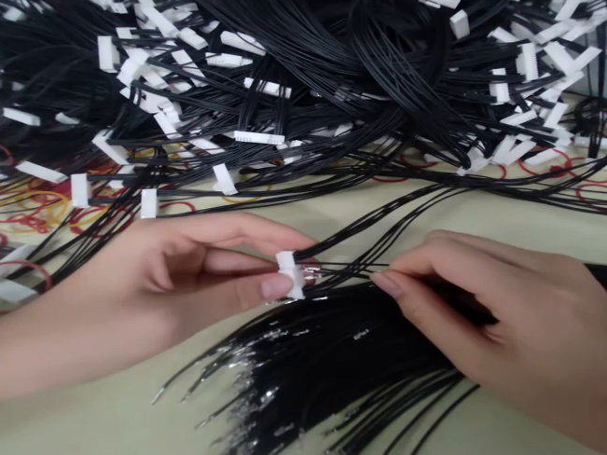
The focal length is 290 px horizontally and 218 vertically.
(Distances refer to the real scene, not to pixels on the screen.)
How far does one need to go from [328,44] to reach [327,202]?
146mm

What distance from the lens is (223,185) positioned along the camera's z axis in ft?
0.66

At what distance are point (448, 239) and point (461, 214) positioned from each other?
8.9 centimetres

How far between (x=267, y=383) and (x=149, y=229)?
0.10 m

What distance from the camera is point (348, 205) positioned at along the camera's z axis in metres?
0.20

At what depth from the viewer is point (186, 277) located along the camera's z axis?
0.530 feet

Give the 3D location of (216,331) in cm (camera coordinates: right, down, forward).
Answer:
(-4.2, 6.7, 16.4)

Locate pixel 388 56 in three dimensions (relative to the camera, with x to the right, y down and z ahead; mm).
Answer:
(51, -138, 156)

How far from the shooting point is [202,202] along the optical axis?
219 mm

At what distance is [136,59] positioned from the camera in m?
0.18

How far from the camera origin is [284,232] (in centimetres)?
14.0

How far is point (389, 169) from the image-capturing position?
20.5cm

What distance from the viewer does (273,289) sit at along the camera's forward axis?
141mm

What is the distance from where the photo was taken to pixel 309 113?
0.20 m

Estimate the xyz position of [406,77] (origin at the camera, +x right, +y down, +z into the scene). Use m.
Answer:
(0.064, -0.123, 0.161)

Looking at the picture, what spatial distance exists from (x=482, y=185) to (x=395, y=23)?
0.17 m
